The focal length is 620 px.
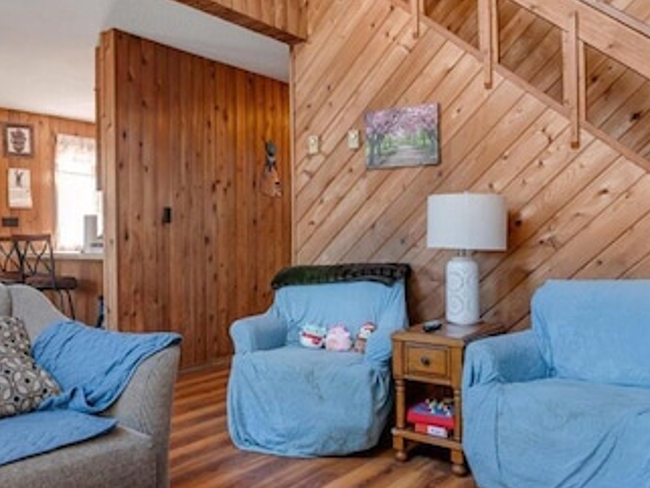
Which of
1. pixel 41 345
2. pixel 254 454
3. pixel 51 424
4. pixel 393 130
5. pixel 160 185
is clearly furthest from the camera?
pixel 160 185

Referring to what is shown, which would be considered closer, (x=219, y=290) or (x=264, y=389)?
(x=264, y=389)

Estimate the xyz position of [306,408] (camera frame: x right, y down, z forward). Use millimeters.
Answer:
(-97, 732, 2832)

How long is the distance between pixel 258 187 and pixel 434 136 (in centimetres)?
216

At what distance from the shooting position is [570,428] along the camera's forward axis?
231 cm

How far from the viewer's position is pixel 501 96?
3335 millimetres

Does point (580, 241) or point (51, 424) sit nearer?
point (51, 424)

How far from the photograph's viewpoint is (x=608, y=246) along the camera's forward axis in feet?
10.2

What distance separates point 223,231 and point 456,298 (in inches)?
91.1

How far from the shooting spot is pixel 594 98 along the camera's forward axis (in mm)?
3813

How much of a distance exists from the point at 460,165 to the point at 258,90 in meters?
2.48

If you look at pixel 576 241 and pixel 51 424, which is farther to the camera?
pixel 576 241

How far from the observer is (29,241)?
15.4ft

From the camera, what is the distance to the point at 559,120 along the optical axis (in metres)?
3.19

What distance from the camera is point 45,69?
4780 mm

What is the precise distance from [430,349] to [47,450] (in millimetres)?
1720

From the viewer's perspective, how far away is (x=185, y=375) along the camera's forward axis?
4.35 metres

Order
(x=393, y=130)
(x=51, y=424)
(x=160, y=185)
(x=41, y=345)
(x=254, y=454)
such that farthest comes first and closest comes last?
(x=160, y=185) > (x=393, y=130) > (x=254, y=454) > (x=41, y=345) > (x=51, y=424)

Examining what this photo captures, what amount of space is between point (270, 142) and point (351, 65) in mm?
1859

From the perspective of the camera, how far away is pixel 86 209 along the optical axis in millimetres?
7067

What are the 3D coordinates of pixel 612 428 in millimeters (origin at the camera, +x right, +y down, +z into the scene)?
(902, 595, 2251)

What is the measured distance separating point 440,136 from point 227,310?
2.28 meters

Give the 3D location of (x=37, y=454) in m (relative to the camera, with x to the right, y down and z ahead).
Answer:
(-0.76, 0.56, 1.54)
